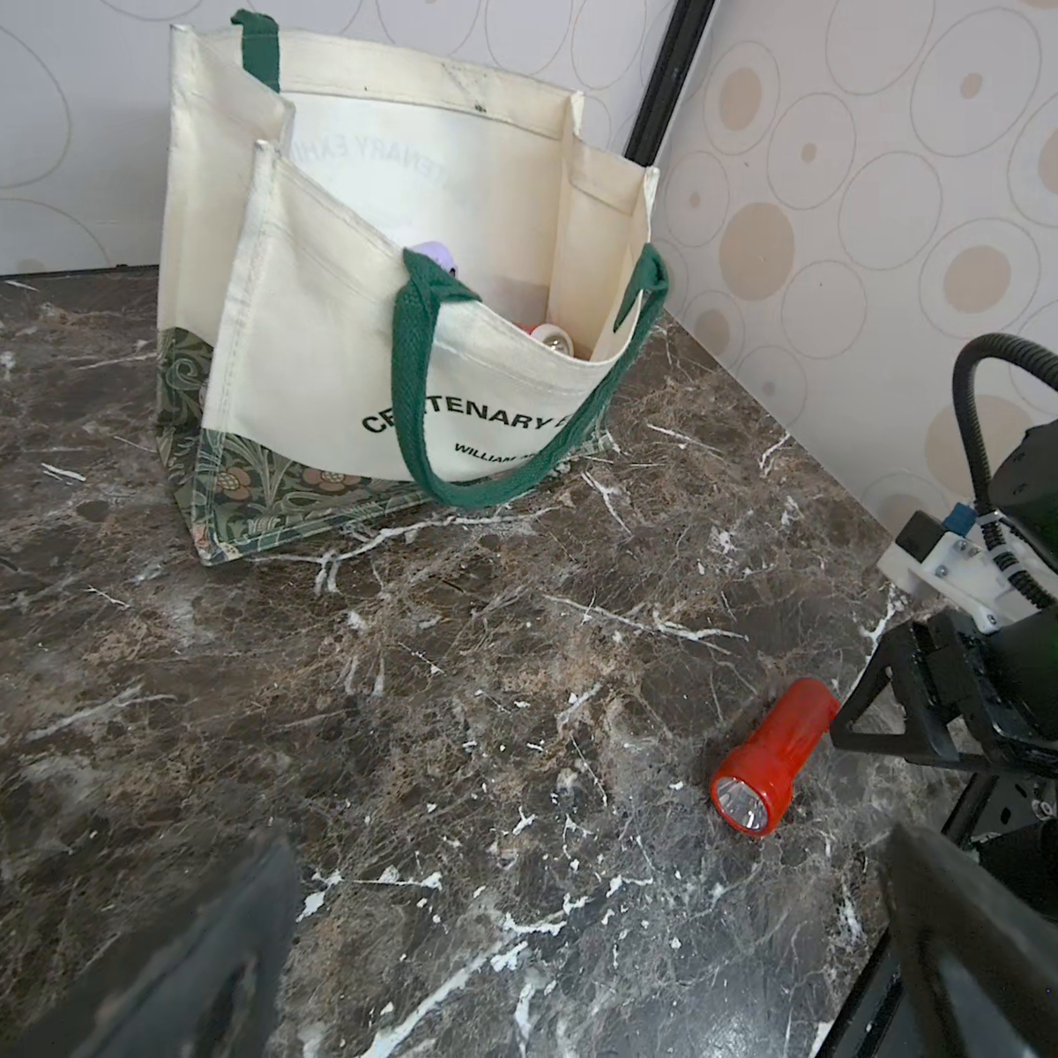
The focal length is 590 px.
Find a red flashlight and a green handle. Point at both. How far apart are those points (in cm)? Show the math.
Red flashlight: pixel (752, 780), depth ~ 36.1 cm
Green handle: pixel (429, 288), depth ~ 24.6 cm
Difference in the image plane ~ 28.9 cm
Depth difference = 36.1 - 24.6 = 11.5 cm
Total distance = sqrt(difference in the image plane**2 + depth difference**2) = sqrt(28.9**2 + 11.5**2) = 31.1 cm
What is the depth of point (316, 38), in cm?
37.9
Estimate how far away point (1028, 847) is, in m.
0.384
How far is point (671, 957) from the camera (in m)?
0.328
